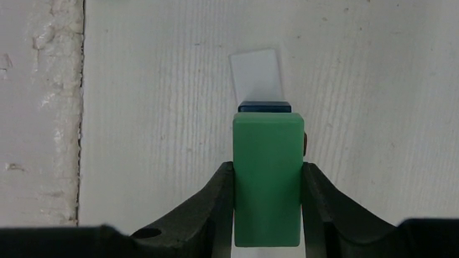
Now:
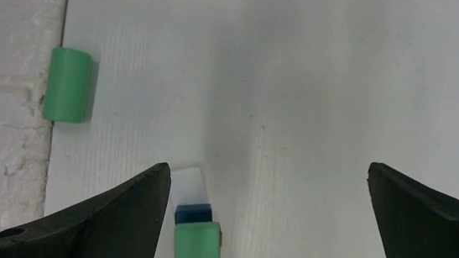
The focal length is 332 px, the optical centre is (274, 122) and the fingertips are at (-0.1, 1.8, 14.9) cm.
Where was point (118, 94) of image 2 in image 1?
out of view
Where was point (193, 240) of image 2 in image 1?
[263, 135]
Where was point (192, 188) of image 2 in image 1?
[264, 79]
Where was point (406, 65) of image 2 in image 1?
out of view
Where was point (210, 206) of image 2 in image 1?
[288, 104]
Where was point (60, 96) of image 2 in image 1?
out of view
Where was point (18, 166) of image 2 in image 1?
[47, 39]
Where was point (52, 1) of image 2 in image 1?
out of view
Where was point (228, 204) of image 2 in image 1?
[312, 105]
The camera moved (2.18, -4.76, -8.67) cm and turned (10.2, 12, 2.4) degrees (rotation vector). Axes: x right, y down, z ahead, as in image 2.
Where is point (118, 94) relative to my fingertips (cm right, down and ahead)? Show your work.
Same point in image 1: out of view, so can't triangulate
Depth by eye ≈ 29.3 cm
Right of the camera = (x - centre x) * depth / focal length = (118 - 274) * 29.3 / 332 = -13.8 cm
Down from the camera = (y - centre y) * depth / focal length = (94 - 122) * 29.3 / 332 = -2.5 cm
From the fingertips = (right, down, depth) - fingertips = (-13.8, -2.5, 29.3) - (-0.1, 1.8, 14.9) = (-13.7, -4.3, 14.4) cm
Would closing now pinch that exact spot? no
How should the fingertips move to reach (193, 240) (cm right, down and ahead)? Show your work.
Same point in image 1: (263, 135)
Lens distortion: small
With the camera's turn undone = (263, 135) rotated by (-10.2, -12, -2.4) degrees = (192, 199)
Shift in y = 199 - 240 = -41 px
Pixels from centre = 199 - 122 = 77 px
Depth = (focal length * move down - pixels from centre * move ahead) / shift = (332 * (-4.76) - 77 * (-8.67)) / (-41) = (-1580.32 - (-667.59)) / (-41) = -912.73 / (-41) = 22.3 cm
Right of the camera = (x - centre x) * depth / focal length = (193 - 274) * 22.3 / 332 = -5.4 cm
Down from the camera = (y - centre y) * depth / focal length = (240 - 122) * 22.3 / 332 = 7.9 cm
From the fingertips = (right, down, depth) - fingertips = (-5.4, 7.9, 22.3) - (-0.1, 1.8, 14.9) = (-5.3, 6.1, 7.4) cm
Would closing now pinch that exact spot? no
